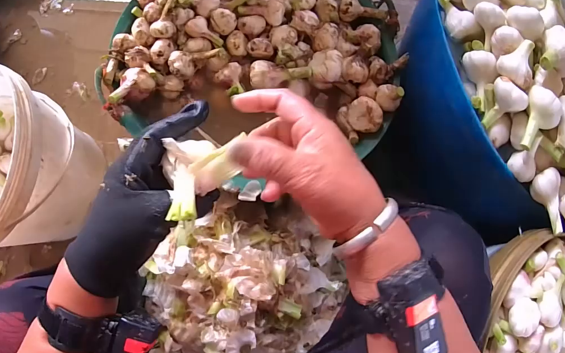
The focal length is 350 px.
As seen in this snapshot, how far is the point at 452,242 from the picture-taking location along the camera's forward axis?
29.2cm

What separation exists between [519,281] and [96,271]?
0.460 meters

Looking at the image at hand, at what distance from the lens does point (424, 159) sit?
587 millimetres

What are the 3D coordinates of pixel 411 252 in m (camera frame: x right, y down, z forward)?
(0.094, 0.052, 0.230)

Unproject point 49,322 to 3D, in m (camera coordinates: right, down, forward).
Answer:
(-0.176, 0.116, 0.205)

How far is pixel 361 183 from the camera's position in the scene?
0.745ft

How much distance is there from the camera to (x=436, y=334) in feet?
0.612

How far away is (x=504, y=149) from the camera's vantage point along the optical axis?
0.427 meters

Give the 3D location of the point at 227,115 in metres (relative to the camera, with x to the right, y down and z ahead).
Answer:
(-0.094, -0.108, 0.594)

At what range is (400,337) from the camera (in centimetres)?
19.1

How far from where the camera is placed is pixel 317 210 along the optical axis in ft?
0.747

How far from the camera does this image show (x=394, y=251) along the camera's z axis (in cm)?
22.3

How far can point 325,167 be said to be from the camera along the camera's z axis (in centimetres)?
22.5

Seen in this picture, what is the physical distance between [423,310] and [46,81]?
970 mm
